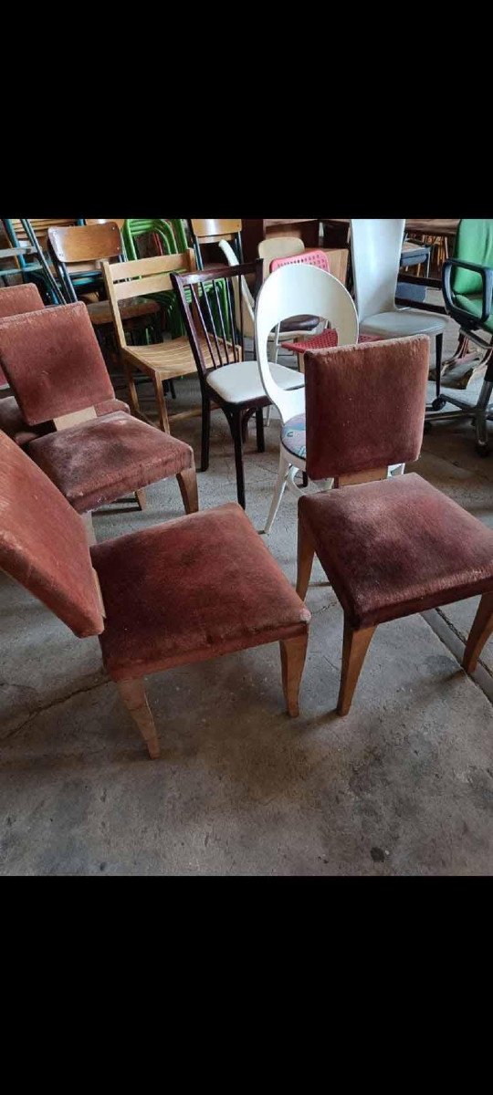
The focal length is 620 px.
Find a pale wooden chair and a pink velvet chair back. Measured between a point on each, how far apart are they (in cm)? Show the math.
Pale wooden chair: pixel (152, 354), depth: about 283.6 cm
Pink velvet chair back: pixel (365, 405), depth: about 162.0 cm
Offset in the image plane: about 90.6 cm
Depth offset = 283.6 - 162.0 = 121.6 cm
Total distance = sqrt(offset in the image plane^2 + depth offset^2) = sqrt(90.6^2 + 121.6^2) = 151.6 cm
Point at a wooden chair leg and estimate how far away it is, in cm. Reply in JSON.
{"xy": [237, 453], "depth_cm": 237.3}
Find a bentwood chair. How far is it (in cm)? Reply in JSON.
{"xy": [267, 319], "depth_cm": 200.6}
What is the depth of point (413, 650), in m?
1.876
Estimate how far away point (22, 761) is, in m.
1.680
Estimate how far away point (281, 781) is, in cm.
159.1
